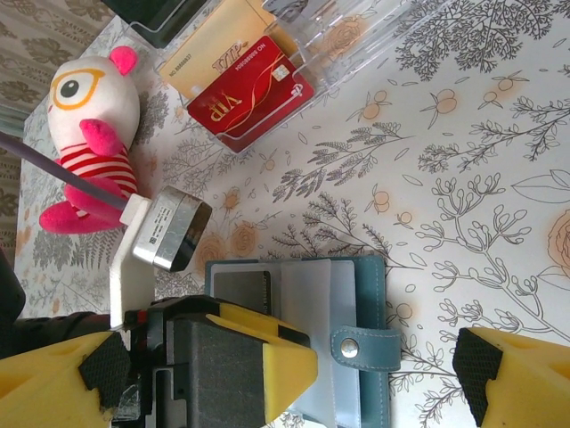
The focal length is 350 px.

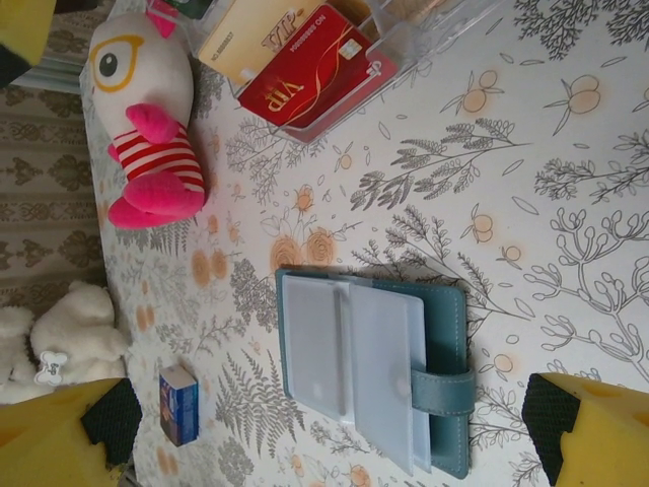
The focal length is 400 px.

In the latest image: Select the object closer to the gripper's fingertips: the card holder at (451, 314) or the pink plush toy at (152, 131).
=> card holder
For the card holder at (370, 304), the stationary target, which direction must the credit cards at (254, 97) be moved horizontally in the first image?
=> right
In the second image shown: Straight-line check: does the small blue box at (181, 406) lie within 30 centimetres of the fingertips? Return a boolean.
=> False
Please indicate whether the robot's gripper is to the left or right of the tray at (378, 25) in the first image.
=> left
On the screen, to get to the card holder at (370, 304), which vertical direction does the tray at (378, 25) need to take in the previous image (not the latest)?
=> down
